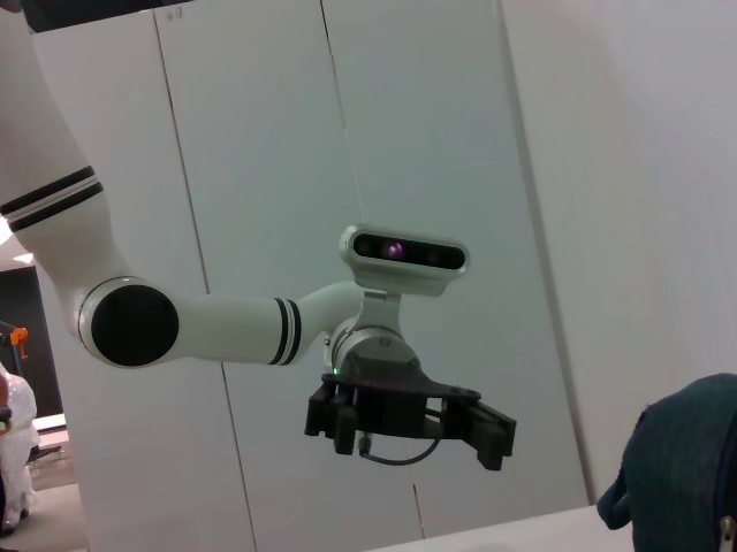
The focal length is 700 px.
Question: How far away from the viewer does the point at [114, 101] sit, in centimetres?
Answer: 167.8 centimetres

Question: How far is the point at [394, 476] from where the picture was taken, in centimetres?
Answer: 160.8 centimetres

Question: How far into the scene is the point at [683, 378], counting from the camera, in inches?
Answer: 41.3 inches

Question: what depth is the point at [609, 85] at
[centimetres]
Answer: 109.0 centimetres

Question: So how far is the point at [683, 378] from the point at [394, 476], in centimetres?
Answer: 76.2 centimetres

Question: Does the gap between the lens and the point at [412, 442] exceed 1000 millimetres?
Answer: yes

